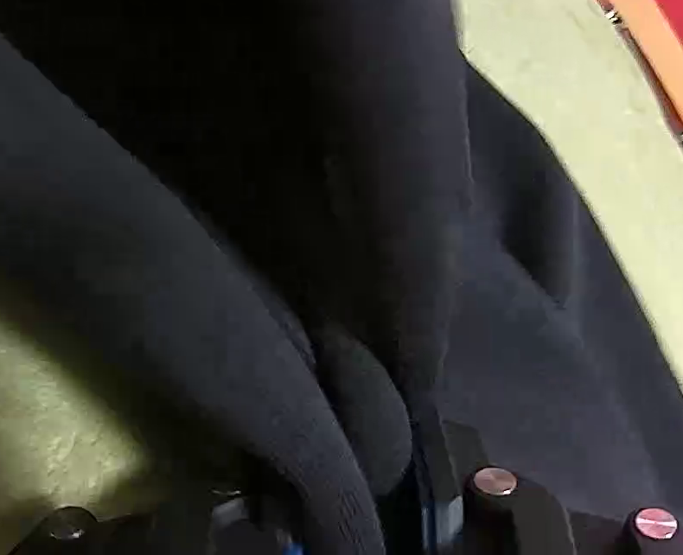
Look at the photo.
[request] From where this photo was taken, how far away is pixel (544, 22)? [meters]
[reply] 0.445
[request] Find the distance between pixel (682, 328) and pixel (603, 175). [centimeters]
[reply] 16.4
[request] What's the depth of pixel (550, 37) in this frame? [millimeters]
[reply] 434
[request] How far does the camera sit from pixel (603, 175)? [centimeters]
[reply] 38.1
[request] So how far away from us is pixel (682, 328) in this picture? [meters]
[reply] 0.408
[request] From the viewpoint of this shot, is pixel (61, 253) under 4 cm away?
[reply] no
